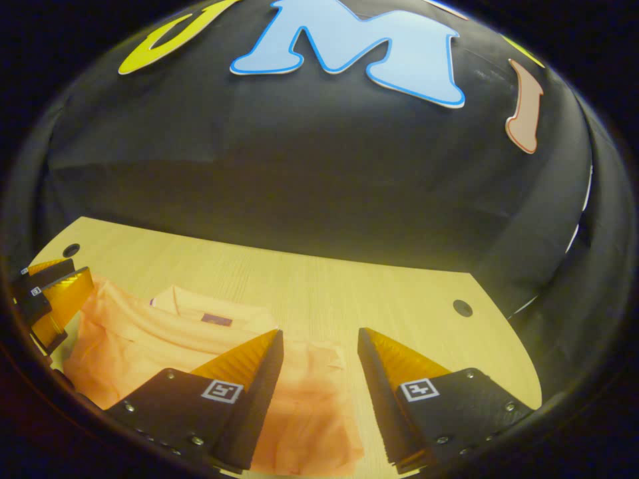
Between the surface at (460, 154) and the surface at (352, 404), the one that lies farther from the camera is the surface at (460, 154).
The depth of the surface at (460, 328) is 291 millimetres.
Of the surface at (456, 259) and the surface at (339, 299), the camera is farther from the surface at (456, 259).
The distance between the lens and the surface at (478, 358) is 225 millimetres.
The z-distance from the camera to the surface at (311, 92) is 226 millimetres.
